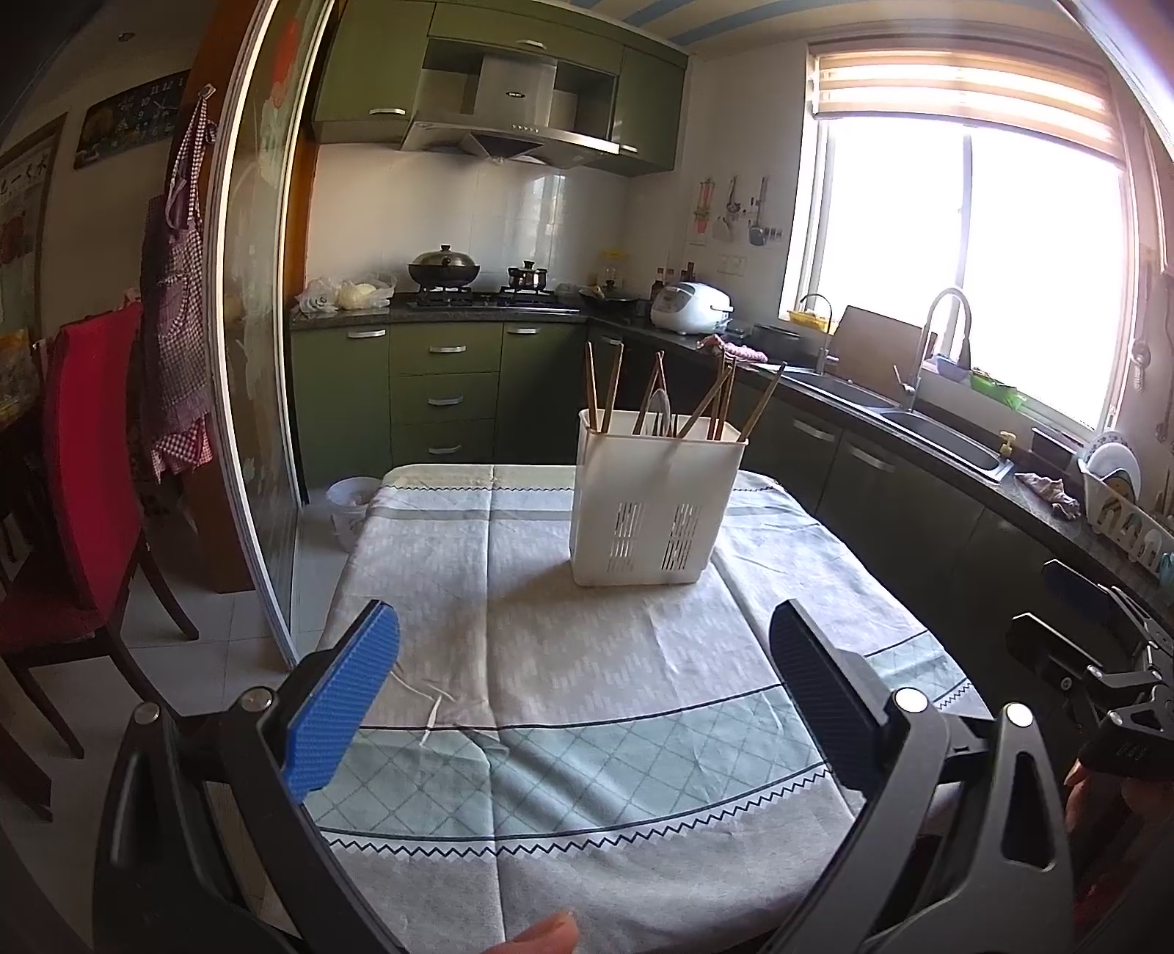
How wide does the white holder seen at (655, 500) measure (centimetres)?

Maybe 14.1 cm.

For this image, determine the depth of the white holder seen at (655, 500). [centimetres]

The white holder seen at (655, 500) sits about 38.8 cm away.

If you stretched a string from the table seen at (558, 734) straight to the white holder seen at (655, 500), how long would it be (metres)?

I get 0.210 m.

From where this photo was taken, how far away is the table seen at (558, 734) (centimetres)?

The table seen at (558, 734) sits about 27.7 cm away.

